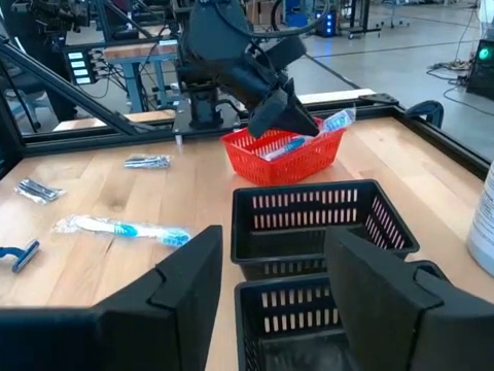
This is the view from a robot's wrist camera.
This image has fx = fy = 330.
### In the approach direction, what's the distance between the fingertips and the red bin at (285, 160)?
12.8 in

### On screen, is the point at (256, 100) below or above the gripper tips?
above

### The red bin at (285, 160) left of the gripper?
no

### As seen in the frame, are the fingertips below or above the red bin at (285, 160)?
below

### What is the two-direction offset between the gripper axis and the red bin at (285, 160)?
1.5 in right, 2.7 in down

